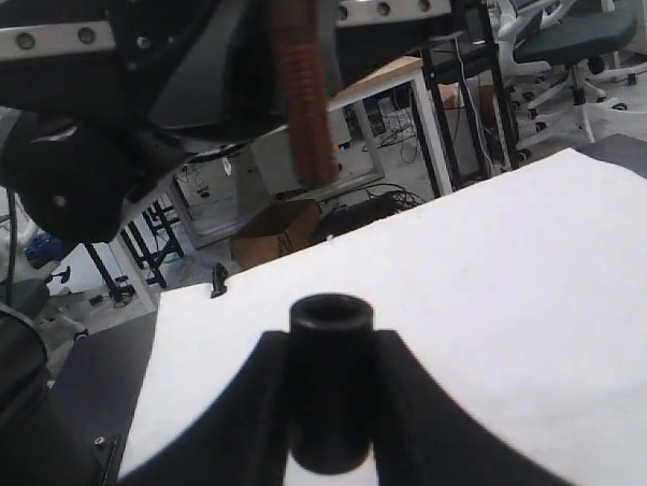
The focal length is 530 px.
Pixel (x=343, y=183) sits 3.00m from the camera.
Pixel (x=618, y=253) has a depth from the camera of 0.49m.
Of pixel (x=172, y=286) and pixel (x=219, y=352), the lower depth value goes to pixel (x=219, y=352).
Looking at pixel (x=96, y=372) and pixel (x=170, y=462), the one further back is pixel (x=96, y=372).
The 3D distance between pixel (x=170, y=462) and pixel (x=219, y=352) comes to 0.52m.
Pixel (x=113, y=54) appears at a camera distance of 0.15m.
